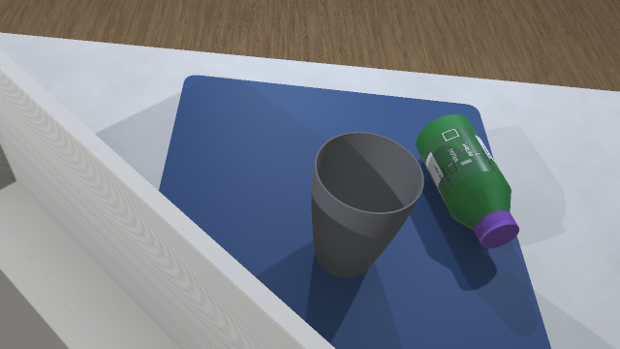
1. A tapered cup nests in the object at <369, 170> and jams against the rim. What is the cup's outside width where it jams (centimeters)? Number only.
7
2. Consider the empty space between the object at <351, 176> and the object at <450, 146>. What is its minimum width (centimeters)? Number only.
6
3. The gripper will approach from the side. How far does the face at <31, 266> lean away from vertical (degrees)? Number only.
90
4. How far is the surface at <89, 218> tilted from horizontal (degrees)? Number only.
90
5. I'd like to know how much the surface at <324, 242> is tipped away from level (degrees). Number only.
80
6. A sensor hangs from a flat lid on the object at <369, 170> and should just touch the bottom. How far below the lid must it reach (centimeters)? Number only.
9
